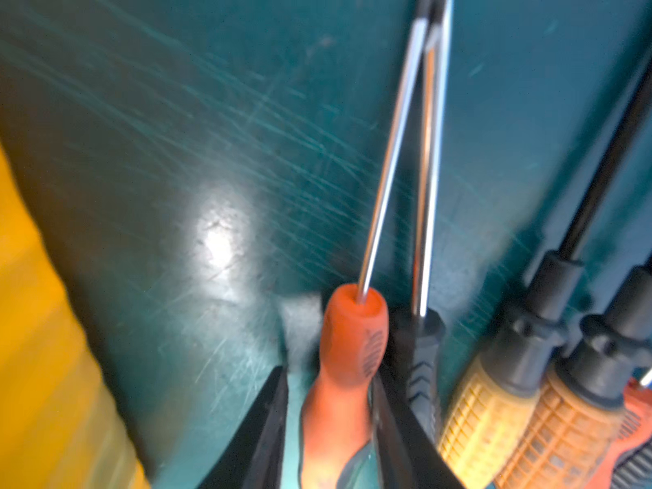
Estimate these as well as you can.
From the hand's current position, the screwdriver at x=642, y=401 is to the right.
